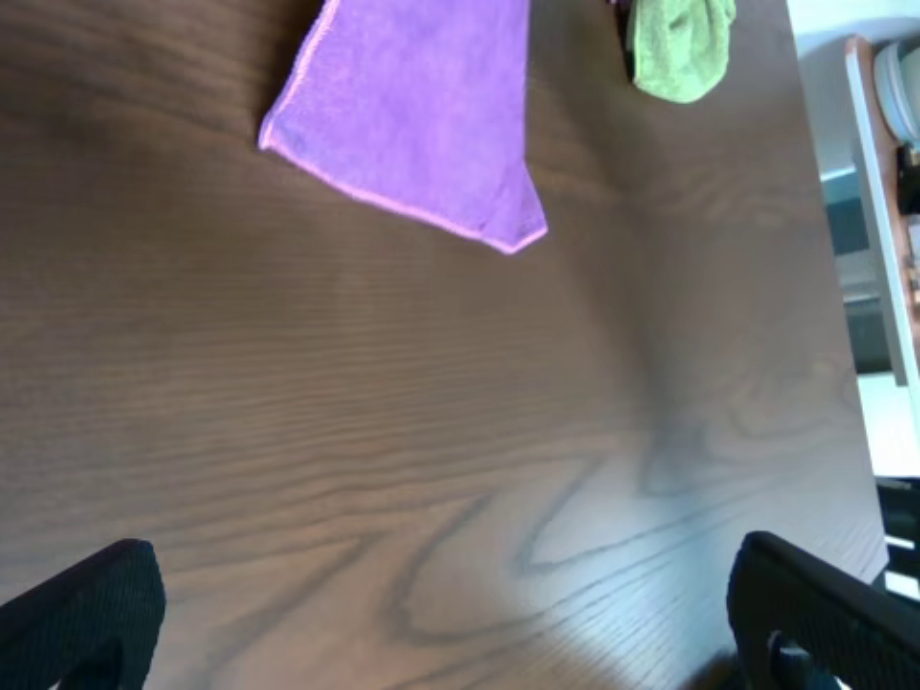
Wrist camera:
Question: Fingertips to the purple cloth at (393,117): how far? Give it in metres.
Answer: 0.295m.

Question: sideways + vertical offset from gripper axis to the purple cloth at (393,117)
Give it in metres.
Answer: 0.022m to the left, 0.035m up.

